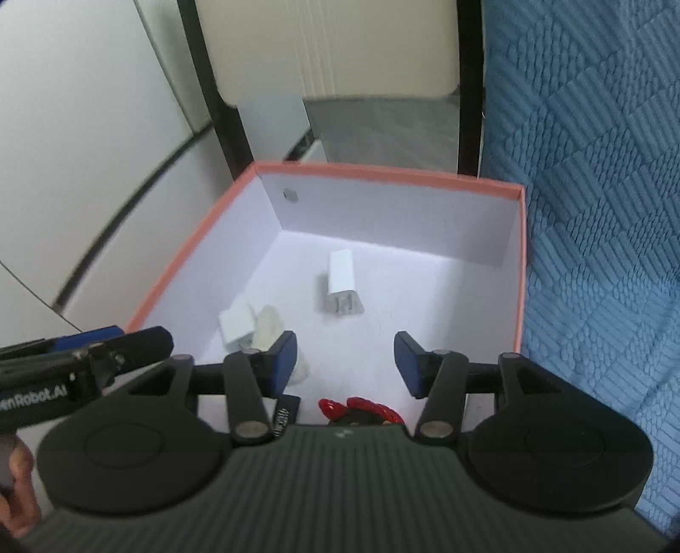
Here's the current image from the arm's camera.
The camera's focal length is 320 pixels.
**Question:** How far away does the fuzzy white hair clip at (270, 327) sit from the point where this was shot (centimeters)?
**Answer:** Approx. 31.1 centimeters.

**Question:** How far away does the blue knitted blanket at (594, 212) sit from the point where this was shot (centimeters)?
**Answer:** Approx. 25.9 centimeters.

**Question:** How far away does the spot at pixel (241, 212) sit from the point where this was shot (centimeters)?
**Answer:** Approx. 36.7 centimeters.

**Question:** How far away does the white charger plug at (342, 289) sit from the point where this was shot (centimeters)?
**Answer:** Approx. 31.6 centimeters.

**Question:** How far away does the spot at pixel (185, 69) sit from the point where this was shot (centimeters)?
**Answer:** Approx. 39.5 centimeters.

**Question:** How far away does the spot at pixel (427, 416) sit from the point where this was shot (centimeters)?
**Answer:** Approx. 6.1 centimeters.

